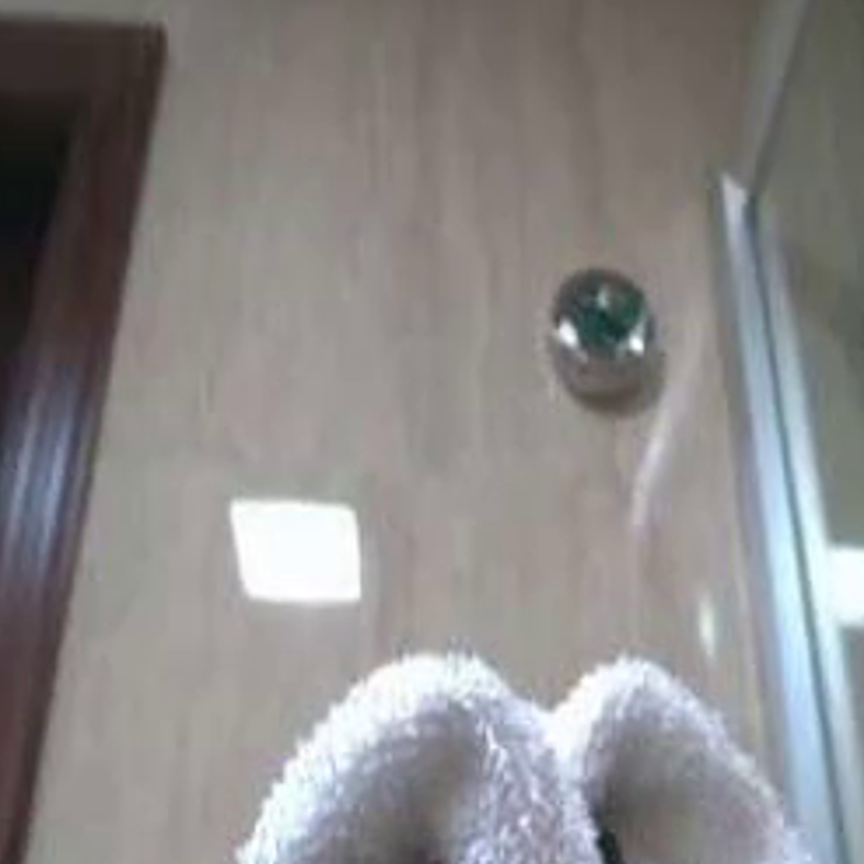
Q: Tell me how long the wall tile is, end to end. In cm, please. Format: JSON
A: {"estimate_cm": 9.6}
